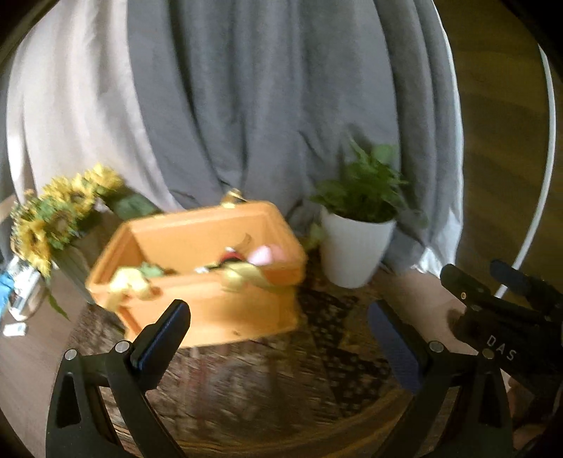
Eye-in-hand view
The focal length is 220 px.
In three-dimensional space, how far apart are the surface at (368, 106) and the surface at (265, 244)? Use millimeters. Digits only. 323
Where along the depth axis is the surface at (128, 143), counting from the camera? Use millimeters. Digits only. 355
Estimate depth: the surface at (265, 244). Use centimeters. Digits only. 39.5
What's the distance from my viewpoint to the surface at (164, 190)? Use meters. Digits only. 0.474
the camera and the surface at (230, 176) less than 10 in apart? No
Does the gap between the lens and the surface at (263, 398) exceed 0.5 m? No
